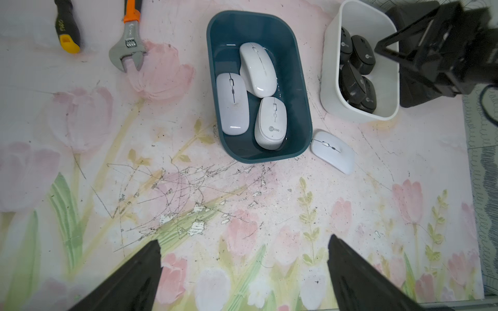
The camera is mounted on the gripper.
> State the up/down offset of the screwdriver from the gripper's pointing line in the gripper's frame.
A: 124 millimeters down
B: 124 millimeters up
B: 124 millimeters up
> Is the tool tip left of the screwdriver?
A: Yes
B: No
B: No
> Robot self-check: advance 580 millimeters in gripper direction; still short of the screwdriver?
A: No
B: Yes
A: No
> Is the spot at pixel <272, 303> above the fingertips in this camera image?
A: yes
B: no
B: no
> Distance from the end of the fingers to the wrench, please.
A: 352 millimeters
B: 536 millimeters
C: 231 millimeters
A: 352 millimeters
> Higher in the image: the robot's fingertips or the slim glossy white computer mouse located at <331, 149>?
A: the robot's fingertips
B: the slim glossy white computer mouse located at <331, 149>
B: the slim glossy white computer mouse located at <331, 149>
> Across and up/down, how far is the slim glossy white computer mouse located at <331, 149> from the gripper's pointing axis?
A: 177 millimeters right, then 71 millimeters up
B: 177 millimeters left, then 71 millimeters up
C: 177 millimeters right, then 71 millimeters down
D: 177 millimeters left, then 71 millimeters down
C: 177 millimeters right, then 71 millimeters down
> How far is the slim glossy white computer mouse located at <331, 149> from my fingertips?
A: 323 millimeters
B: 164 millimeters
A: 323 millimeters
